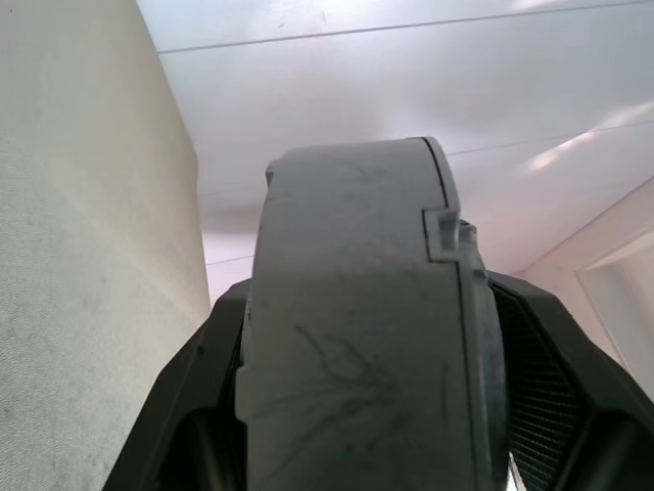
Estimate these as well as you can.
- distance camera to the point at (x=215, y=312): 3.1in.
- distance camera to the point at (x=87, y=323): 9.2in.
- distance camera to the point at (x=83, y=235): 9.9in.
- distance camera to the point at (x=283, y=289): 2.6in.
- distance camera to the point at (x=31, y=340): 7.2in.
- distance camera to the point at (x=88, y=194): 10.6in.
